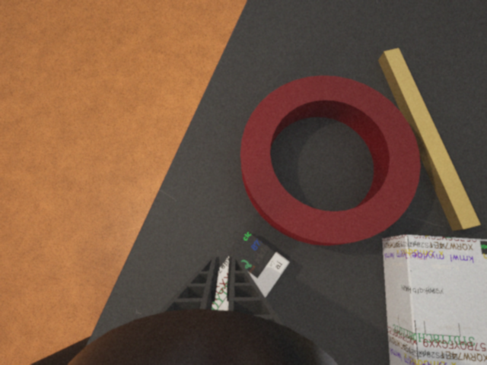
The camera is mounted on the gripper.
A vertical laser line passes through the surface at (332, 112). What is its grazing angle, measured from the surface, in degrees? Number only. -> 0
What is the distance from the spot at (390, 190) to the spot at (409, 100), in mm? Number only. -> 77
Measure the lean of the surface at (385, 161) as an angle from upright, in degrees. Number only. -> 0
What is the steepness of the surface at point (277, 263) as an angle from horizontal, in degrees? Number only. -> 0
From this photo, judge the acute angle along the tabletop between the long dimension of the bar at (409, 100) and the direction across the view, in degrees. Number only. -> 76
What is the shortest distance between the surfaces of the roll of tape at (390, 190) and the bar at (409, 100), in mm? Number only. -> 14
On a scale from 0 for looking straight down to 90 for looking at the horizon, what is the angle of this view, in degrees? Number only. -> 15
